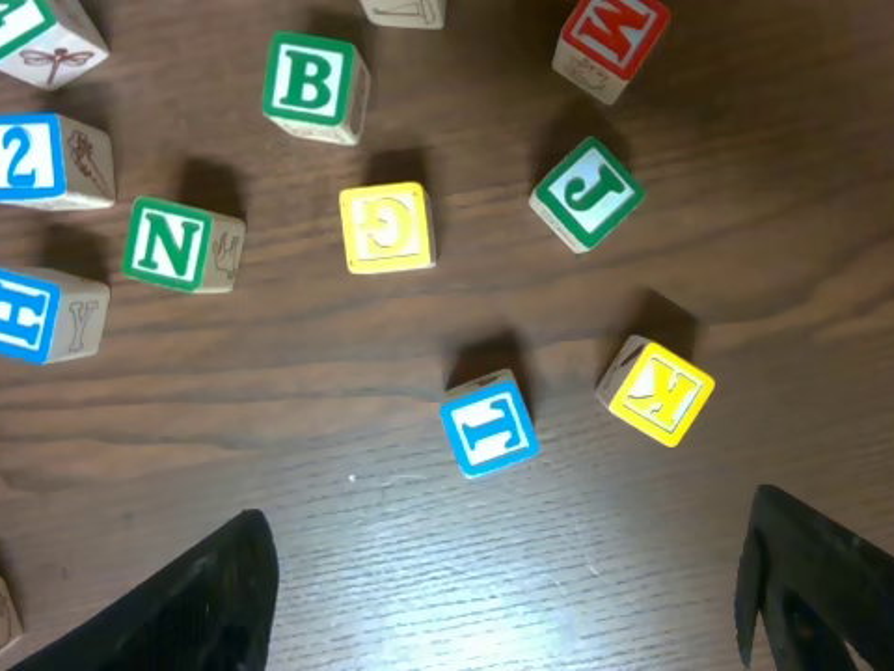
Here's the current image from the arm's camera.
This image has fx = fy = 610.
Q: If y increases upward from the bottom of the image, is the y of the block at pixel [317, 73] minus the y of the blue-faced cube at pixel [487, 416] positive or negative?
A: positive
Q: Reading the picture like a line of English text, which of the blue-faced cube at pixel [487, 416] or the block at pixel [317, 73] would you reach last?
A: the blue-faced cube
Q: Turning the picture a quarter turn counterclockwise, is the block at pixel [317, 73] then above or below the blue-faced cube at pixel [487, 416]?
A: below
